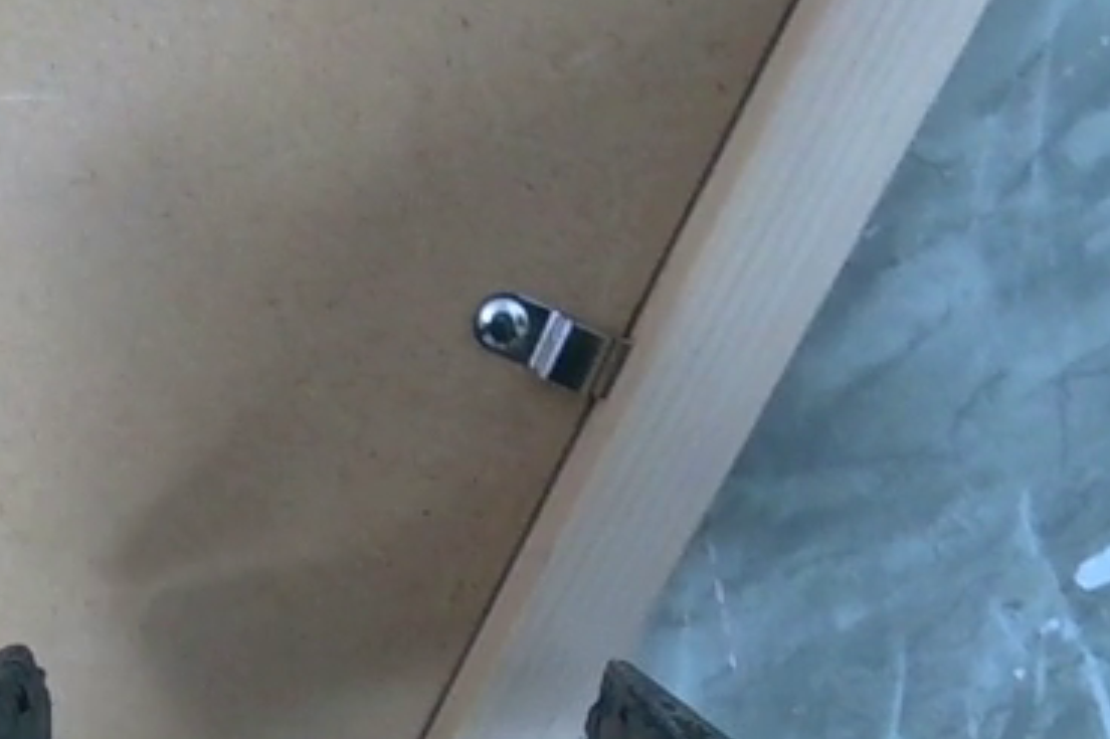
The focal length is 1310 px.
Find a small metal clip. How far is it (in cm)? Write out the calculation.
Pixel: (574, 354)
Edge pixels: (477, 310), (613, 374)
Span in the image = √((613 − 477)² + (374 − 310)²) = 150 px
Physical span ≈ 1.8 cm
Depth = focal length × physical span ÷ span in the image = 1310 × 1.8 ÷ 150 = 15.7 cm
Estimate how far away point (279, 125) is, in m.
0.144
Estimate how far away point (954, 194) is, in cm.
15.6
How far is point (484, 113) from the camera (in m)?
0.143
